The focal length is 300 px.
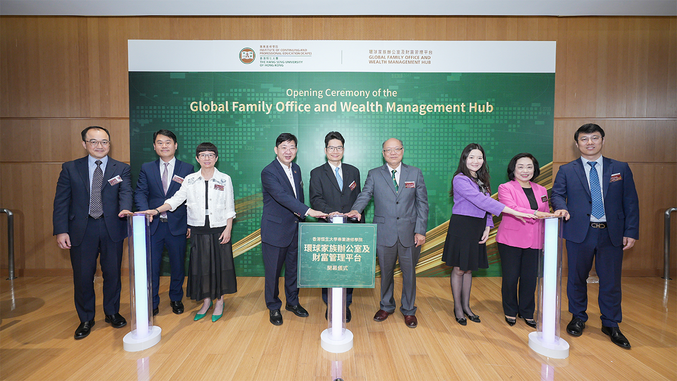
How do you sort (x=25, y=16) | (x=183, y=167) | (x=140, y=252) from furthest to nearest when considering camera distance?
(x=25, y=16) > (x=183, y=167) > (x=140, y=252)

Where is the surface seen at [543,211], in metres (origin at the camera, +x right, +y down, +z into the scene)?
(1.87, 0.19, 2.77)

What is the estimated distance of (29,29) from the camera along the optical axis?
3928mm

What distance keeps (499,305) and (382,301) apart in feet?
4.40

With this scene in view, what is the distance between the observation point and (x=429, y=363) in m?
2.22

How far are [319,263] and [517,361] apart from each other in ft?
5.31

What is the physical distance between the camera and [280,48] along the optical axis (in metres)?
3.95

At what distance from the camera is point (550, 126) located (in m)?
4.00

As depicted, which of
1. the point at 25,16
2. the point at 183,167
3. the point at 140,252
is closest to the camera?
the point at 140,252

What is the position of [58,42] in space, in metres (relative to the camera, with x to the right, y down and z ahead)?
(-3.61, -1.91, 3.93)

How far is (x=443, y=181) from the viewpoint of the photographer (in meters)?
4.09

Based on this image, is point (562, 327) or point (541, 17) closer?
point (562, 327)

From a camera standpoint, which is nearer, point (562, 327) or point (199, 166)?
point (562, 327)

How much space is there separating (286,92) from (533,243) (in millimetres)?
3237

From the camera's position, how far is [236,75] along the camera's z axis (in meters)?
3.97

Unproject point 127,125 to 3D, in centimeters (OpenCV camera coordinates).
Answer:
(-276, -85, 398)

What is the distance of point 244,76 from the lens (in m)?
3.97

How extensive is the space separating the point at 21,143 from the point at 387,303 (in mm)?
5035

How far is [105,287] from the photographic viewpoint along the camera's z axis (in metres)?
2.75

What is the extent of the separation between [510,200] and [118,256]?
3.53m

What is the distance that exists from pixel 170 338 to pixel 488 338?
2662mm

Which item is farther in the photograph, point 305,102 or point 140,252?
point 305,102

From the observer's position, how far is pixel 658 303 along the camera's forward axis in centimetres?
328
